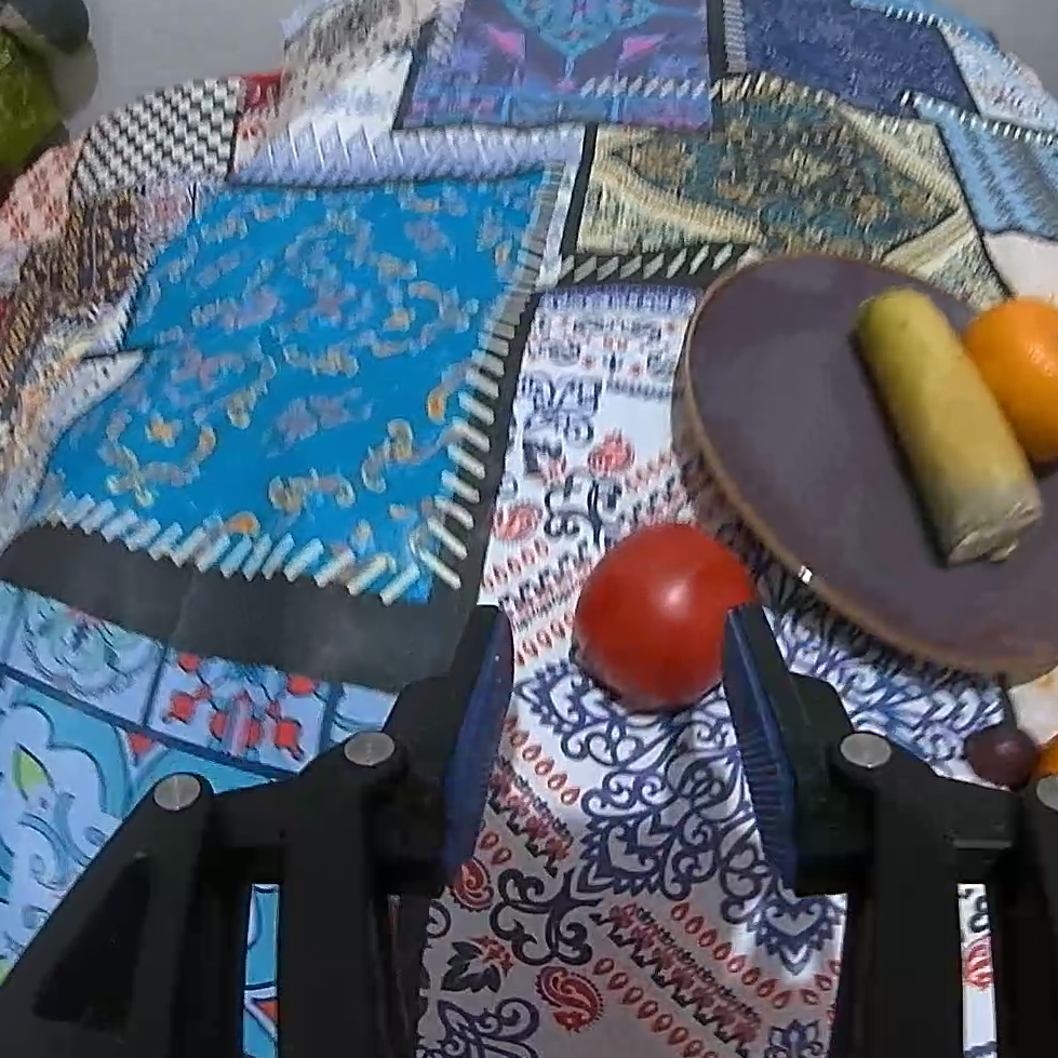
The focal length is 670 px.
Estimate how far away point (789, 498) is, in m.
0.202
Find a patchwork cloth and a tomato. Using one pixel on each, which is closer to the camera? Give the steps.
Patchwork cloth: at (318, 362), depth: about 23.7 cm
Tomato: at (663, 611), depth: about 15.5 cm
Compare the depths: 15.5 < 23.7
Closer to the camera: tomato
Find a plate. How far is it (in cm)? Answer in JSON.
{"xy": [759, 429], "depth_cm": 21.6}
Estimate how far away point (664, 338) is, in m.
0.246
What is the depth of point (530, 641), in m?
0.182
